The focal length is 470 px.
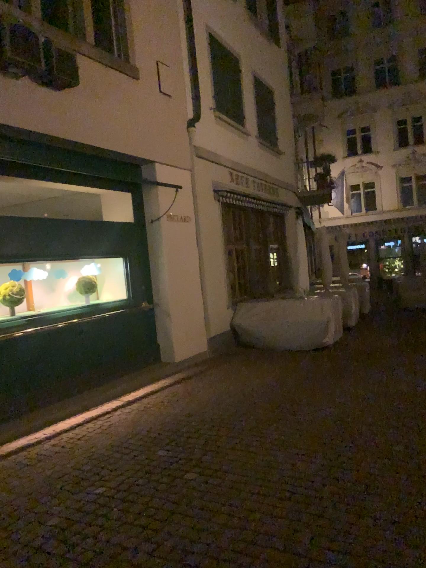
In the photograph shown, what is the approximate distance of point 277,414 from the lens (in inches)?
195

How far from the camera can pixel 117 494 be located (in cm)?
337

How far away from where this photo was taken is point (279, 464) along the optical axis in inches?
147

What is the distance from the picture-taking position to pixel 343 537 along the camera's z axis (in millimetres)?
2734

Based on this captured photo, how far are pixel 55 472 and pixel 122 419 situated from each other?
4.03 ft

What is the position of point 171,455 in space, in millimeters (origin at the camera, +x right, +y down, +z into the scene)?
(-349, 1502, 4023)

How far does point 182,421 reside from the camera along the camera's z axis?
191 inches

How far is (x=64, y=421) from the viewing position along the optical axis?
193 inches

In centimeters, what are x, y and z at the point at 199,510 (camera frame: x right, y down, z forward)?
(-8, 151, 309)

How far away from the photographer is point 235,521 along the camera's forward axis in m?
2.94

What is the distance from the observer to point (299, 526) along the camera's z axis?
286 cm

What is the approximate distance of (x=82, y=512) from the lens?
3.16 meters

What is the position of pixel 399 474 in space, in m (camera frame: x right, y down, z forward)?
(1.37, 1.45, 3.48)

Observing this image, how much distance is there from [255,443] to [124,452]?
3.76 ft
